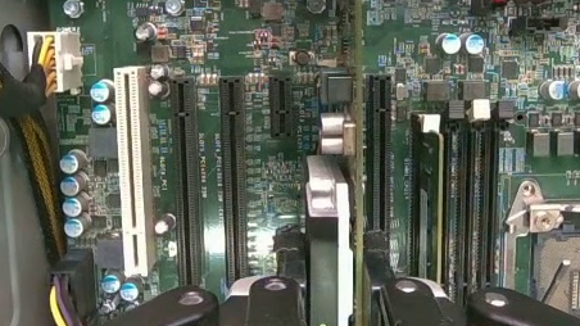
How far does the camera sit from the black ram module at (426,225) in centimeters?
Around 22 cm
